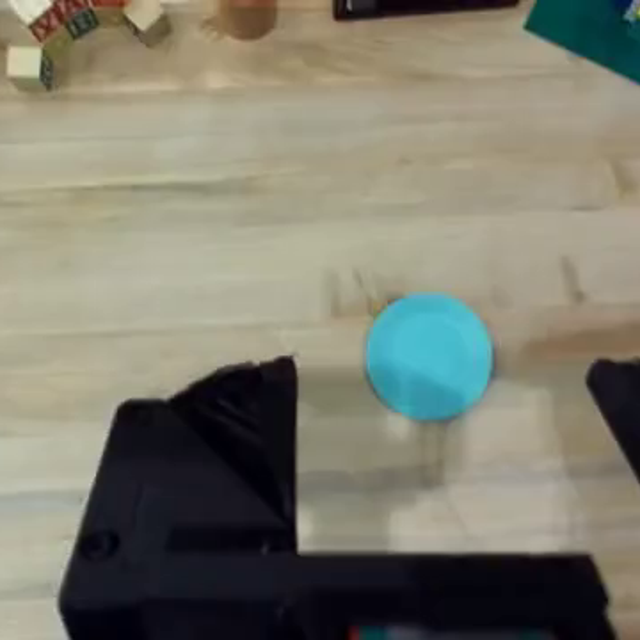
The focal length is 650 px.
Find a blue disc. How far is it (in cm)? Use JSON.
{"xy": [431, 340], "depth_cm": 59.3}
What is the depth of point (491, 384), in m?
0.59
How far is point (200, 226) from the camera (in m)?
0.61
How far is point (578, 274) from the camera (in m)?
0.61
